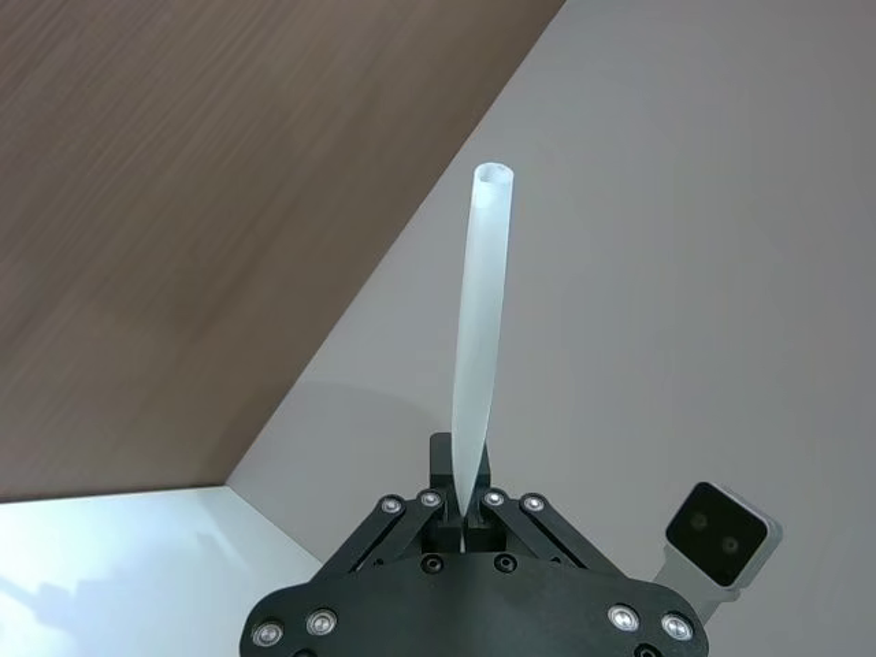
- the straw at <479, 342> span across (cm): 1.2
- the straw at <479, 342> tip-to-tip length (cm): 10.3
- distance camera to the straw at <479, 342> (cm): 15.8
